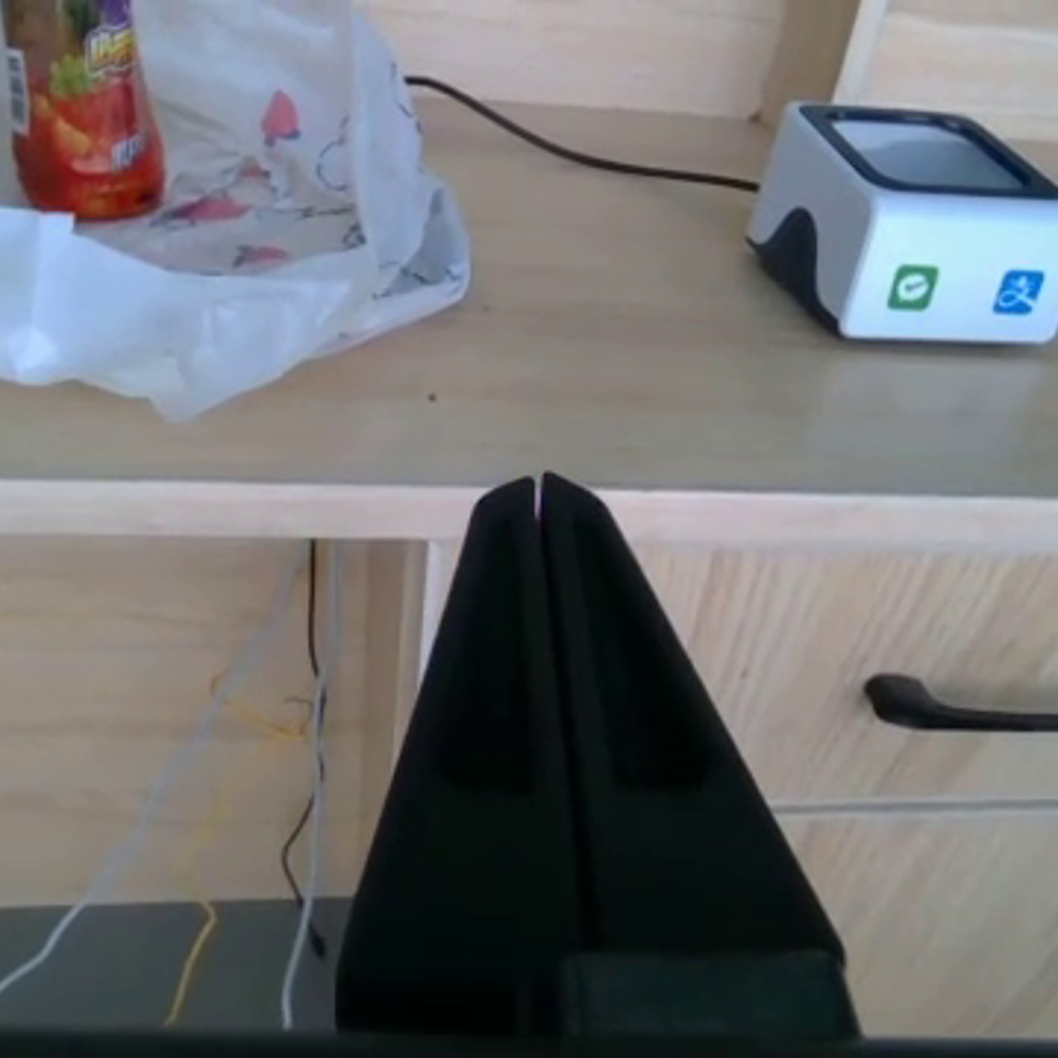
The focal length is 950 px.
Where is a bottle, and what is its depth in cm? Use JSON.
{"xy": [89, 148], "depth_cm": 40.4}
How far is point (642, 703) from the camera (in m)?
0.09
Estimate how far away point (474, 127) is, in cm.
57.8
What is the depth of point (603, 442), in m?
0.30
